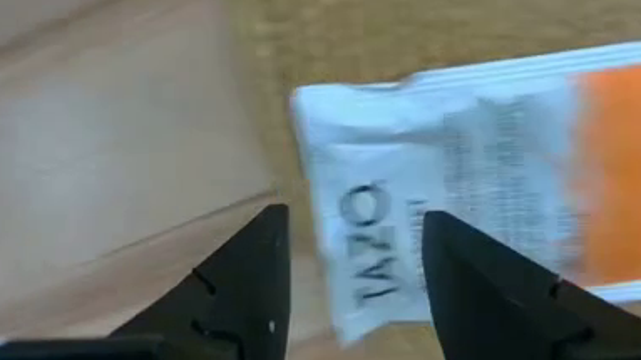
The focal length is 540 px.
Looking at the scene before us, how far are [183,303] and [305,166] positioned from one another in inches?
2.48

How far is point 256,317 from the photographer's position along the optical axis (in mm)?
73

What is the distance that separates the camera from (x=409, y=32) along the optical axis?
114 mm

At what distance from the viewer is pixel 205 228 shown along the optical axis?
5.27 inches

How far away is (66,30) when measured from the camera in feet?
0.37

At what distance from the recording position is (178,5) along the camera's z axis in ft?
0.36

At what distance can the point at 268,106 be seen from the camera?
120 millimetres

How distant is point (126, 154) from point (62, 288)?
4.2 centimetres

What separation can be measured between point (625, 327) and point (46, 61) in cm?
11.6

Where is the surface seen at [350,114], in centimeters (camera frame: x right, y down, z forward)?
(0.6, -1.4, 11.7)

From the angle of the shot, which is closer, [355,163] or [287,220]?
[287,220]

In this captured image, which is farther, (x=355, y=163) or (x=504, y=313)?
(x=355, y=163)

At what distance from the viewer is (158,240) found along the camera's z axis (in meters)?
0.14

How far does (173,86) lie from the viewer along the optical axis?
4.67 inches

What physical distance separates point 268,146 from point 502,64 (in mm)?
54

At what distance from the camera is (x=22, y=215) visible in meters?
0.13

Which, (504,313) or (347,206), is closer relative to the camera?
(504,313)

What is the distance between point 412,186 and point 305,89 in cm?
3.2

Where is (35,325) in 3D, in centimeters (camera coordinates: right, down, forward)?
(-7.5, 3.8, 14.4)

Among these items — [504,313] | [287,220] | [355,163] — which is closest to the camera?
[504,313]

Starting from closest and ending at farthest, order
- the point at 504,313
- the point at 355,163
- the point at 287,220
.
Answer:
1. the point at 504,313
2. the point at 287,220
3. the point at 355,163

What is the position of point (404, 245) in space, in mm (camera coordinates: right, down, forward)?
(19, 15, 128)

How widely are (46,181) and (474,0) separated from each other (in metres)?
0.10
